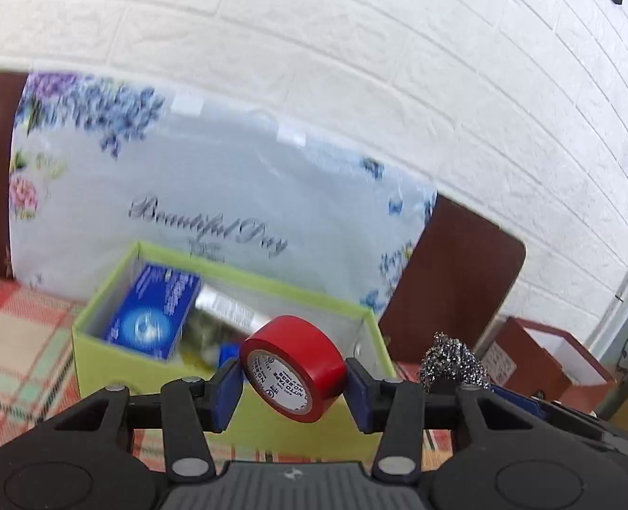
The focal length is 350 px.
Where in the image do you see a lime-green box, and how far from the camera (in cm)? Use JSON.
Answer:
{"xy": [109, 357], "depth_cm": 21.1}

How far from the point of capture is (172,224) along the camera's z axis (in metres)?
0.343

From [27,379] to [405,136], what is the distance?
1.535 ft

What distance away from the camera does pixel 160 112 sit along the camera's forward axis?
0.293 meters

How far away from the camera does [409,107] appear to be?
0.366 m

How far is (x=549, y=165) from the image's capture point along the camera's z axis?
439 millimetres

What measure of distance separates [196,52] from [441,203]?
1.062 ft

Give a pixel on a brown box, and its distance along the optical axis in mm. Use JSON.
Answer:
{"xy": [547, 362], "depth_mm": 436}

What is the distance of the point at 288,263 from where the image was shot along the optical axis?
1.283ft

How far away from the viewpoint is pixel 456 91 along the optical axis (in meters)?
0.366

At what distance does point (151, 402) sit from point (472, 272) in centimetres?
46.2

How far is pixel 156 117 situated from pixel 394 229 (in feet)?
0.936

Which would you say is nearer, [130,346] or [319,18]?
[130,346]

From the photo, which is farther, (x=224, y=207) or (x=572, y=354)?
(x=572, y=354)

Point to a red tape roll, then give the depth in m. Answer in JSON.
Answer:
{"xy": [298, 362], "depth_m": 0.124}

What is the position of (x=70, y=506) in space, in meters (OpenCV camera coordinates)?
(-0.041, 0.042, 0.036)

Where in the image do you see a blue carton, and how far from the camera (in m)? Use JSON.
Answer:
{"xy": [154, 310], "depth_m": 0.263}

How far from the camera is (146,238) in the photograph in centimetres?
34.2

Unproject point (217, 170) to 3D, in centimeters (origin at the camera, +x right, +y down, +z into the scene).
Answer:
(-9.5, -8.5, 33.1)

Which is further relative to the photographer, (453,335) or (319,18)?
(453,335)

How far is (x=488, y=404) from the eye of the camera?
0.278 ft
